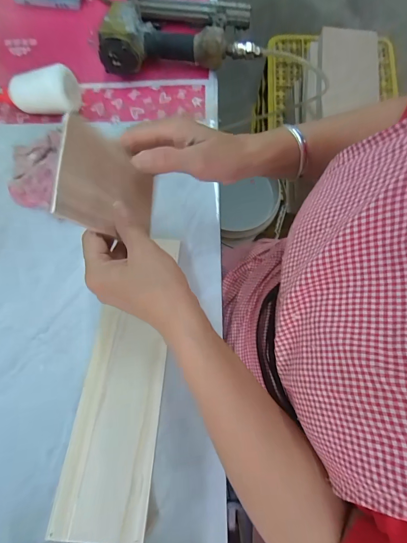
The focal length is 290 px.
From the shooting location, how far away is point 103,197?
0.260 m

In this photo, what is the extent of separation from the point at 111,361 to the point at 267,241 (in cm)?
32.2

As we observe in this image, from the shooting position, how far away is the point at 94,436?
29.8cm

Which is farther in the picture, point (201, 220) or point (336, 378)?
point (201, 220)

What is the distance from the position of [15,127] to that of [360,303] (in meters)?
0.555

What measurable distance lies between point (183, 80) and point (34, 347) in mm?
483

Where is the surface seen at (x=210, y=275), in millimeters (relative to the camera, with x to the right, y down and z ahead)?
(10, 7, 424)

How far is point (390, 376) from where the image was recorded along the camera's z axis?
15.5 centimetres

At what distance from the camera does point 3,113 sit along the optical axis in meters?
0.508

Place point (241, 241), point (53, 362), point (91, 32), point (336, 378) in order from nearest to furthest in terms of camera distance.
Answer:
point (336, 378), point (53, 362), point (91, 32), point (241, 241)

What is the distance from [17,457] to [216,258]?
1.239 feet

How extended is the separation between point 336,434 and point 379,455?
28mm

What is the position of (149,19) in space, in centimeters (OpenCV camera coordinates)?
(-9.2, -42.9, 51.5)

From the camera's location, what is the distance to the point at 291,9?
1481 millimetres

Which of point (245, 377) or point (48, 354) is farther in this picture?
point (48, 354)

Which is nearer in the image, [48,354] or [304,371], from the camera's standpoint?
[304,371]

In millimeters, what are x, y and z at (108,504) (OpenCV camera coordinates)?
(-90, 221, 264)

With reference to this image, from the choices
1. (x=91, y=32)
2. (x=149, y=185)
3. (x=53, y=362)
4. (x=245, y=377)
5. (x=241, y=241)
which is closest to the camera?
(x=245, y=377)

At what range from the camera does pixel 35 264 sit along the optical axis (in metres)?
0.424

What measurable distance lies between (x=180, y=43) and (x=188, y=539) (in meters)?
0.703

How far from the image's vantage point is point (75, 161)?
24.0cm

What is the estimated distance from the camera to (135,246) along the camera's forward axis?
24.8 cm

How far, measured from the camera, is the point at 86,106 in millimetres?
505
